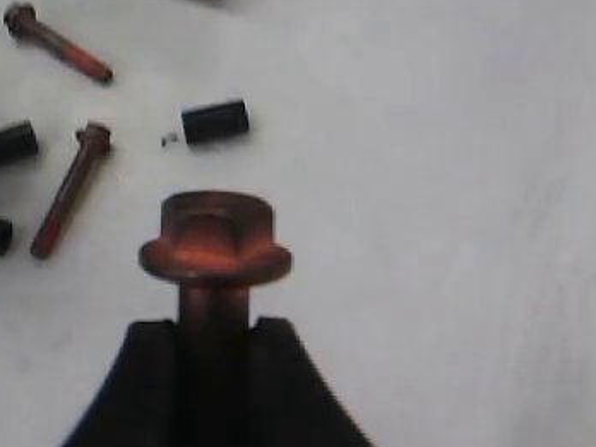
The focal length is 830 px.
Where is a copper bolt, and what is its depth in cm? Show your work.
Location: (24, 28)
Edge pixels: (8, 11), (100, 82)
Size in pixels = √((100 − 8)² + (82 − 11)²) = 116 px
Actual size ≈ 7.1 cm
Distance from the camera = focal length × actual size / size in pixels = 830 × 7.1 / 116 = 50.8 cm
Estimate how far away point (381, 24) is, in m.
0.49
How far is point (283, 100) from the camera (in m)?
0.46
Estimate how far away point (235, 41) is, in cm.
48.7
